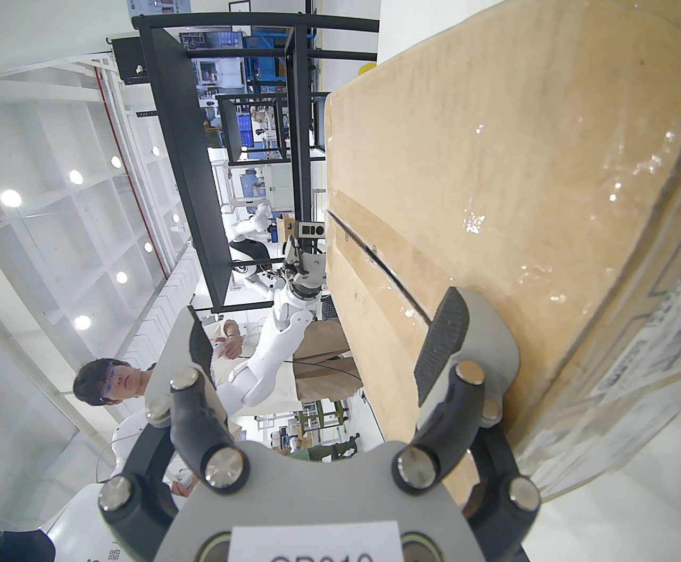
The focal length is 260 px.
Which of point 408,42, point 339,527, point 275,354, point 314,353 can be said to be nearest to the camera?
point 339,527

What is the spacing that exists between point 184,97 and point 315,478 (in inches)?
36.25

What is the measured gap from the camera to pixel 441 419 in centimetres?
6.2

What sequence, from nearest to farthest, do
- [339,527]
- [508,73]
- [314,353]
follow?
1. [339,527]
2. [508,73]
3. [314,353]

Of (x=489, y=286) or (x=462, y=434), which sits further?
(x=489, y=286)

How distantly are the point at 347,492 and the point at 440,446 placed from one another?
2.3 cm

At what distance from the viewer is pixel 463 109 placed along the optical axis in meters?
0.091

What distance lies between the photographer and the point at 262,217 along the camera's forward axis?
5.449ft

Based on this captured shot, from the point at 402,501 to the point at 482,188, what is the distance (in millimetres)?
94

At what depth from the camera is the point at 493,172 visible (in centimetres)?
8.2

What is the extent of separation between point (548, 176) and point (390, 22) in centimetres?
55.9

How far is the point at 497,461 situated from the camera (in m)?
0.066

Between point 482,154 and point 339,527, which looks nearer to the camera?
point 339,527

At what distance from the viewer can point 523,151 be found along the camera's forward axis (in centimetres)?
7.0

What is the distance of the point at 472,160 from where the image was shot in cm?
9.0

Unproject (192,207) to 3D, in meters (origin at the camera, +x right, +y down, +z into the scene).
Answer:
(-0.369, -0.181, 0.675)

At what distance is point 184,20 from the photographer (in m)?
0.482

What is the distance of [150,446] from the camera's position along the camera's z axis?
64 millimetres

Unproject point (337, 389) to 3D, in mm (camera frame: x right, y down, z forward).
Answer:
(21, 434, 978)

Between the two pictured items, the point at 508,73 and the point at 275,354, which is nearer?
the point at 508,73

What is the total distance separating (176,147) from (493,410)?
0.769 m

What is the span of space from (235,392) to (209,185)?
0.639 metres

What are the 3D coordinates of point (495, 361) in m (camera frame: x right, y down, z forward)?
(0.049, 0.025, 0.075)
